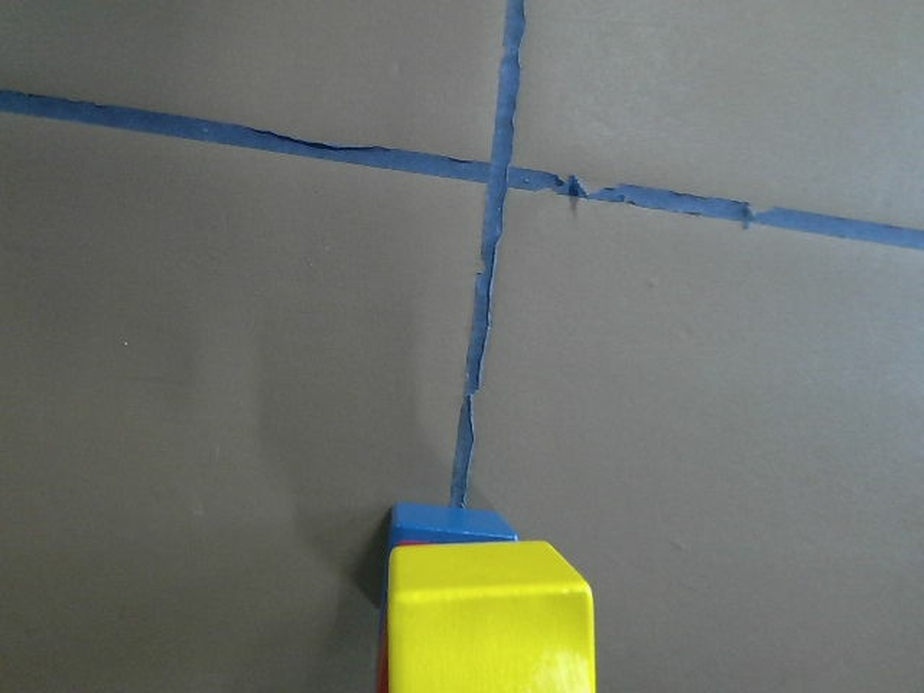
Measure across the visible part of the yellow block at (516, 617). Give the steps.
Physical span ~ 5.1 cm
Edges: (389, 617), (592, 617)
Span in the image = 592 - 389 = 203 px
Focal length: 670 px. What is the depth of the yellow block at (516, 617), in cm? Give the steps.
Distance = focal length * physical span / span in the image = 670 * 5.1 / 203 = 16.8 cm
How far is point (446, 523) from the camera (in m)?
0.271
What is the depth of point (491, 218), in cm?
31.7
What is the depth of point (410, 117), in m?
0.315
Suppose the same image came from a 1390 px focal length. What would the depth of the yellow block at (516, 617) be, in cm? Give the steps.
Distance = focal length * physical span / span in the image = 1390 * 5.1 / 203 = 34.9 cm
